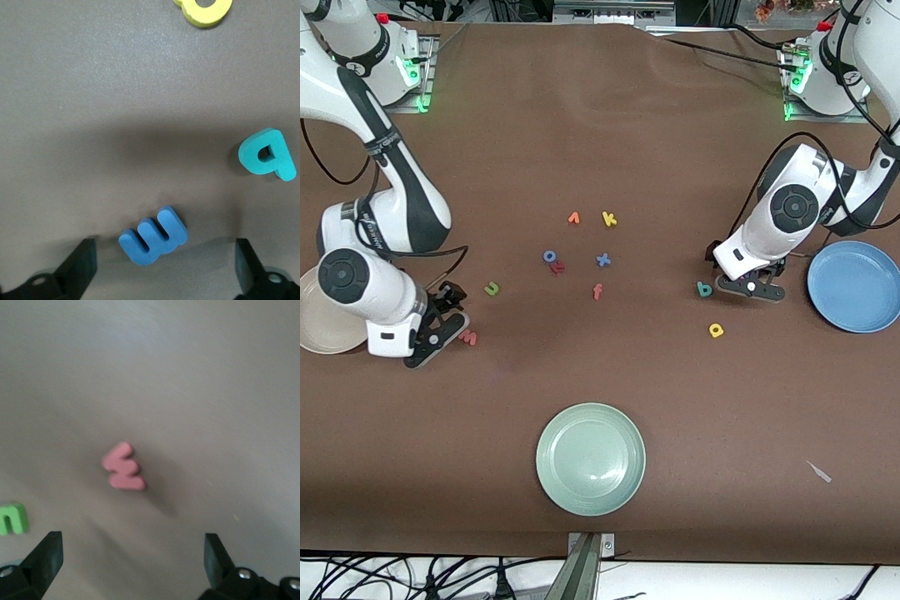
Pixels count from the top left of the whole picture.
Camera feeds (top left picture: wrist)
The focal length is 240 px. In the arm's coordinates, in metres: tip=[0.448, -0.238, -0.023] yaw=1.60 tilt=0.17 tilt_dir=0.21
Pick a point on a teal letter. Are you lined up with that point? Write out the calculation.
Teal letter: at (267, 155)
Where the gripper would land: (166, 244)
Offset right in the image ≈ 0.061 m
Offset up in the image ≈ 0.064 m
Image right, in the arm's axes = (cos(yaw), sin(yaw)) = (cos(1.60), sin(1.60)) = (-0.029, 1.000)
Image up, in the arm's axes = (-sin(yaw), cos(yaw)) = (-1.000, -0.029)
Move = offset right * image right + offset up * image up = 0.061 * (-0.029, 1.000) + 0.064 * (-1.000, -0.029) = (-0.066, 0.059) m
Target = tip + move = (0.448, -0.238) + (-0.066, 0.059) = (0.382, -0.179) m
Length of the move = sqrt((-0.066)^2 + 0.059^2) = 0.089 m
Lined up (within 0.02 m)? 0.089 >= 0.02, so no
